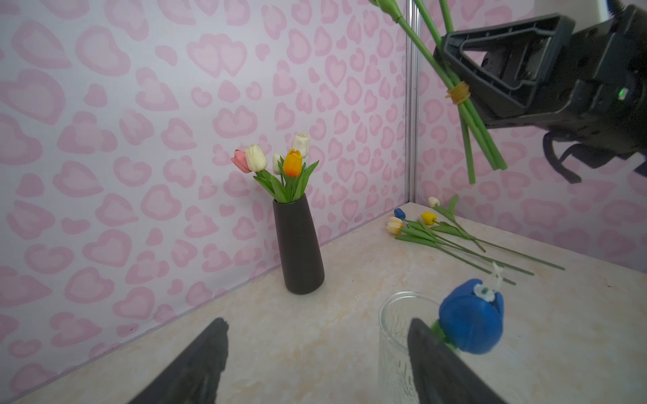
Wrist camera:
Input: If the robot grabbed the blue tulip at column 470, row 318 when it meant to grab the black vase, did it err to the right or left?
Output: Right
Input: Suppose someone mistakenly exchanged the positions of the blue tulip at column 470, row 318 and the orange tulip at column 293, row 164. Would the blue tulip at column 470, row 318 end up on the right or left of the orange tulip at column 293, row 164 from this camera's view?
Output: Left
